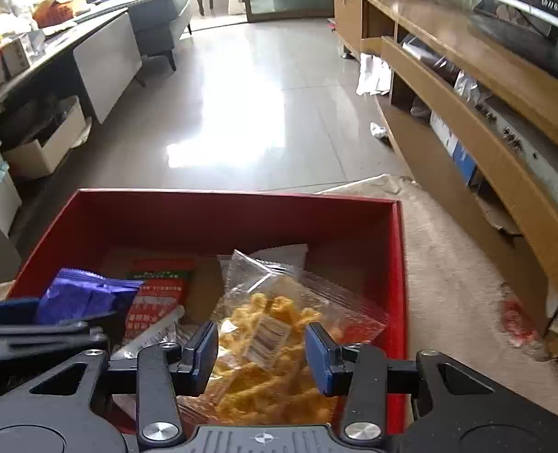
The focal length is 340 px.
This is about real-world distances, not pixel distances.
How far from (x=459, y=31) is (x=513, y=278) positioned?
428 mm

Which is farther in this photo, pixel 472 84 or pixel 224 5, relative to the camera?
pixel 224 5

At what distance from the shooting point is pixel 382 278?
0.765 ft

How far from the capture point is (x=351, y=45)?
46.60 inches

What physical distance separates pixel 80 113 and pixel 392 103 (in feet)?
2.79

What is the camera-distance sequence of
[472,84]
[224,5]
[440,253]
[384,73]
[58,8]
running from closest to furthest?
[440,253] → [472,84] → [384,73] → [58,8] → [224,5]

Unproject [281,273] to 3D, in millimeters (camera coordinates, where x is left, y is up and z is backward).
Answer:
(-1, -26, -185)

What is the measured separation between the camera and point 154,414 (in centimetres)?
5.9

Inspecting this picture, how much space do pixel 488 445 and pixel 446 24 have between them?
70.4 cm

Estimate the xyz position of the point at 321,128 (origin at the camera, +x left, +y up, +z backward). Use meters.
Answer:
(-0.125, 0.290, -0.979)

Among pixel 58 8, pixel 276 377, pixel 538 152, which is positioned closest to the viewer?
pixel 276 377

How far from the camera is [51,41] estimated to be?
2.947 feet

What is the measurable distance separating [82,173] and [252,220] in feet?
2.94

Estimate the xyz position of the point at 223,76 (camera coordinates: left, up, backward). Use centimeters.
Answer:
(22.8, 64.3, -135.7)

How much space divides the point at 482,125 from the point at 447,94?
4.06 inches

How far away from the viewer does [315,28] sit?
192.0cm

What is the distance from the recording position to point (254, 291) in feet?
0.58

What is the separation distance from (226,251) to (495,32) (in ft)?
2.02

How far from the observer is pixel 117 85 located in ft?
3.49

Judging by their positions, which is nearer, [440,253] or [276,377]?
[276,377]

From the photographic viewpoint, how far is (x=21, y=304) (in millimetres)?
165

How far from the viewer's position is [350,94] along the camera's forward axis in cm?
114.5
